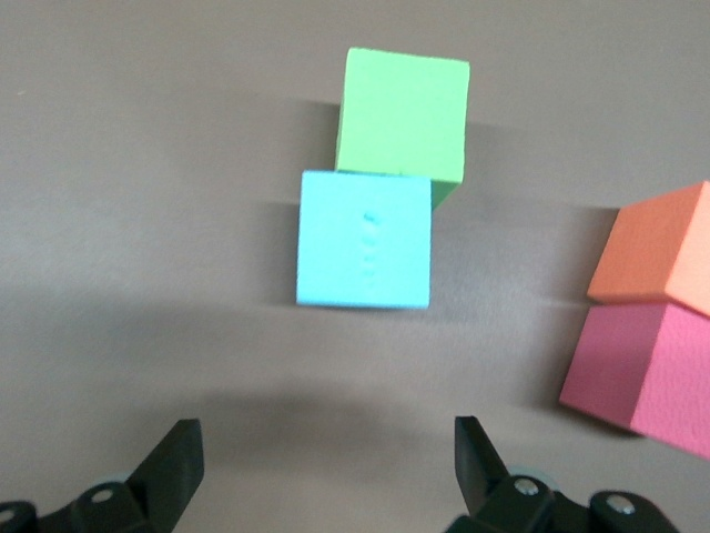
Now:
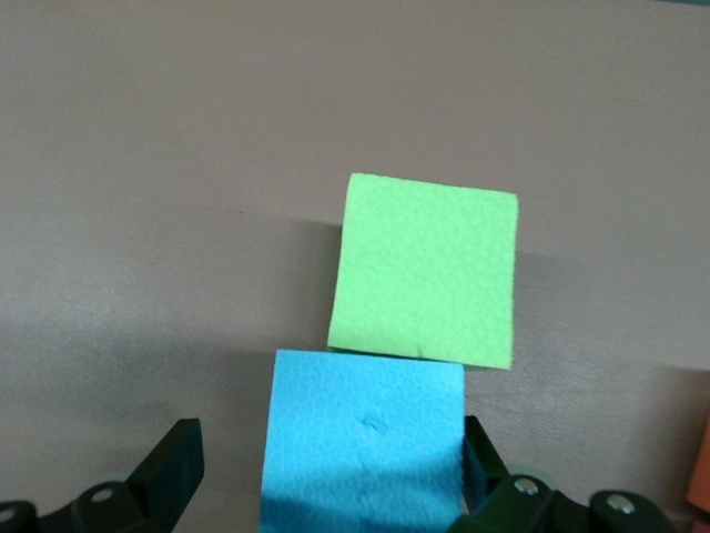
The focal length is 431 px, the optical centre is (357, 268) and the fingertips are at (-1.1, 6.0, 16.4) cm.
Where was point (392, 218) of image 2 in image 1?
[379, 80]
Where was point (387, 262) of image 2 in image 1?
[377, 112]
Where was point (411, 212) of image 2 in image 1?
[393, 76]
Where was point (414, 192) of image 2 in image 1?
[395, 61]
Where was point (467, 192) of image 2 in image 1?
[433, 61]
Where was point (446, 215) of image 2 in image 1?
[418, 78]
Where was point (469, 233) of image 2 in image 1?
[435, 91]
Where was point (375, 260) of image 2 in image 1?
[369, 110]
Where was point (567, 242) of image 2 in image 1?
[512, 115]
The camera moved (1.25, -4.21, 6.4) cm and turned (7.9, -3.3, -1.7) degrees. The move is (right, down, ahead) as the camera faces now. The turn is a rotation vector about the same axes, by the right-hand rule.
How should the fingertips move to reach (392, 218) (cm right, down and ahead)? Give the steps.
In image 1: (379, 80)
Lens distortion: small
Without the rotation = (379, 80) rotated by (-7.9, 3.3, 1.7) degrees = (407, 147)
Shift in y = 147 - 218 = -71 px
Pixels from centre = 147 - 268 = -121 px
Depth = (focal length * move down - pixels from centre * move ahead) / shift = (431 * (-4.21) - (-121) * 6.4) / (-71) = (-1814.51 - (-774.4)) / (-71) = -1040.11 / (-71) = 14.6 cm
Right of the camera = (x - centre x) * depth / focal length = (392 - 357) * 14.6 / 431 = 1.2 cm
Down from the camera = (y - centre y) * depth / focal length = (218 - 268) * 14.6 / 431 = -1.7 cm
From the fingertips = (right, down, depth) - fingertips = (1.2, -1.7, 14.6) - (-1.1, 6.0, 16.4) = (2.3, -7.7, -1.8) cm
Between the fingers? no
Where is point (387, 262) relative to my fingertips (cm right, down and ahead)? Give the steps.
In image 1: (377, 112)
Lens distortion: small
Without the rotation = (377, 112) rotated by (-7.9, 3.3, 1.7) degrees = (404, 177)
Shift in y = 177 - 262 = -85 px
Pixels from centre = 177 - 268 = -91 px
Depth = (focal length * move down - pixels from centre * move ahead) / shift = (431 * (-4.21) - (-91) * 6.4) / (-85) = (-1814.51 - (-582.4)) / (-85) = -1232.11 / (-85) = 14.5 cm
Right of the camera = (x - centre x) * depth / focal length = (387 - 357) * 14.5 / 431 = 1.0 cm
Down from the camera = (y - centre y) * depth / focal length = (262 - 268) * 14.5 / 431 = -0.2 cm
From the fingertips = (right, down, depth) - fingertips = (1.0, -0.2, 14.5) - (-1.1, 6.0, 16.4) = (2.1, -6.2, -1.9) cm
Between the fingers? no
